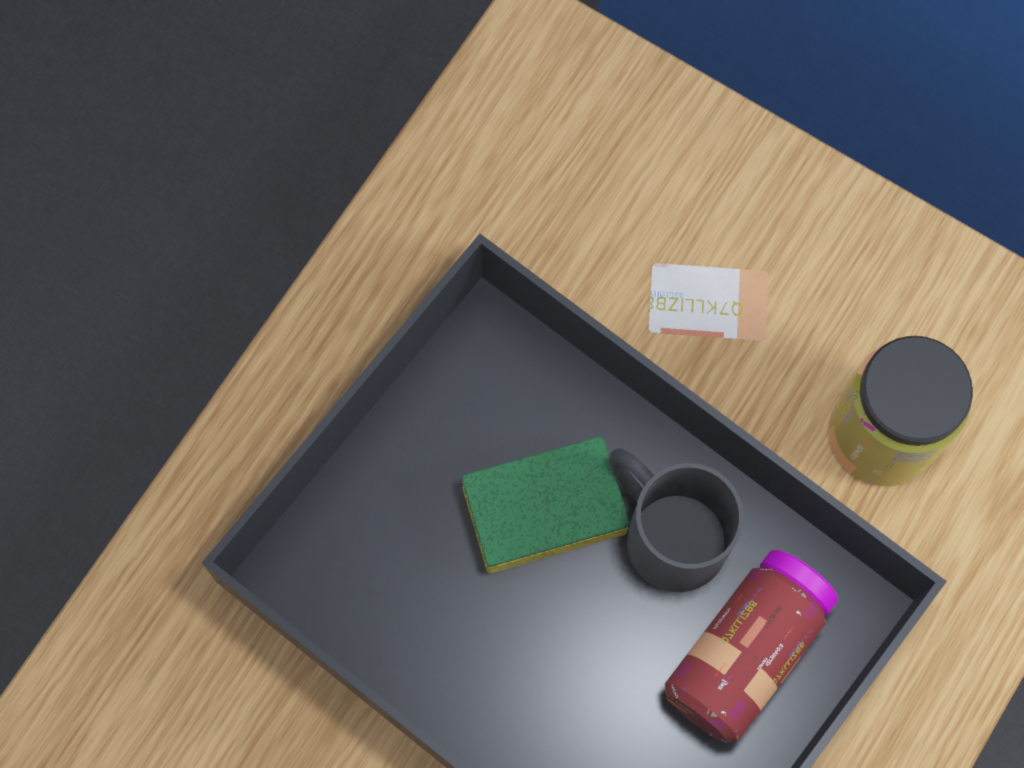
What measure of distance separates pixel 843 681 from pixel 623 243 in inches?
14.07

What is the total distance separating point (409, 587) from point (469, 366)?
0.551 ft

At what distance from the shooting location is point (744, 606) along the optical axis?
1.31 m

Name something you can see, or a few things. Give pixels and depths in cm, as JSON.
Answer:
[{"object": "mug", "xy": [679, 521], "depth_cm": 137.3}]

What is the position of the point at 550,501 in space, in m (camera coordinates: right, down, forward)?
(0.027, 0.082, 1.350)

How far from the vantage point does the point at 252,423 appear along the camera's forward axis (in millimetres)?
1399

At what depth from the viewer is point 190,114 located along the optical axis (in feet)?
7.18

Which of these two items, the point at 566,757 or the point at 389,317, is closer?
the point at 566,757

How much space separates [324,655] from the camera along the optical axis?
1.28 meters

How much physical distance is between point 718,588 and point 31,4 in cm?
125.1

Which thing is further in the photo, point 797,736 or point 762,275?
point 762,275

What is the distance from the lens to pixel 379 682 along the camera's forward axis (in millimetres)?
1345

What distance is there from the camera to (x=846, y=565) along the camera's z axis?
137.0 centimetres

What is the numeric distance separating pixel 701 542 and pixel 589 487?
0.09 meters

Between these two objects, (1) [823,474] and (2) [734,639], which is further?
(1) [823,474]

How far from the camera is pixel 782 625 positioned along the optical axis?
4.254 feet

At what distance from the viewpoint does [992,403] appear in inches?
55.40

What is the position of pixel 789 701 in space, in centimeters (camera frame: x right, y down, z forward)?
(19.3, 22.1, 134.4)
